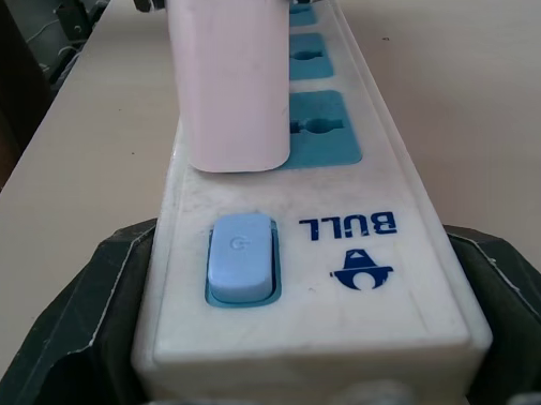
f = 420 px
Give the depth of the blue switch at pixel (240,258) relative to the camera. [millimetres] 71 millimetres
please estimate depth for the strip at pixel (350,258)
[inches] 2.9 inches
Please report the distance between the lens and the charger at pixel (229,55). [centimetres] 7.3 centimetres
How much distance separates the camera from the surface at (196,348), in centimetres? 6.3 centimetres
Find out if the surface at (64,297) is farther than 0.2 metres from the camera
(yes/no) no
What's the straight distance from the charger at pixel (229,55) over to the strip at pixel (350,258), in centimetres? 4.1 centimetres
